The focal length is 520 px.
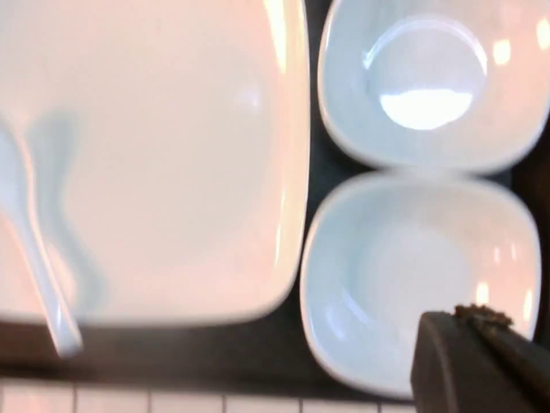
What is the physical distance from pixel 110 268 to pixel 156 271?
0.030 metres

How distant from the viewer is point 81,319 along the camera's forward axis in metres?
0.326

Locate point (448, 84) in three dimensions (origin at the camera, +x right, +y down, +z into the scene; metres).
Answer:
(0.106, -0.075, 0.323)

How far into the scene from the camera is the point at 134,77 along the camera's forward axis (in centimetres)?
33.4

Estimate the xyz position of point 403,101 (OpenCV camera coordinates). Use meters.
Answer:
(0.079, -0.065, 0.325)

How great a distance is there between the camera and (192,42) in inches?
13.07

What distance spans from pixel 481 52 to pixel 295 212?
14.8cm

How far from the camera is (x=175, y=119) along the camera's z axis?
33.3cm

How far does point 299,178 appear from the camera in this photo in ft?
1.053

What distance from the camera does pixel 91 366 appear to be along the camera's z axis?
12.96 inches

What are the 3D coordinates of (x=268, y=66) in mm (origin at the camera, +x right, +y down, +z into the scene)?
(-4, -88, 329)

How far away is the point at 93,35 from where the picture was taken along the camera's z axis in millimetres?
335

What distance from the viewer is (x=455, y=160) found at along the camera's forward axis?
1.026 ft

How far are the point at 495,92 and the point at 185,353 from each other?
0.817 feet

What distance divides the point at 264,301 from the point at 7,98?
0.698 feet

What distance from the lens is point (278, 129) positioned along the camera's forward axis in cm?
32.9

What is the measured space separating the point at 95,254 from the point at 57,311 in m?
0.041

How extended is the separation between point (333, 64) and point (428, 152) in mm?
78
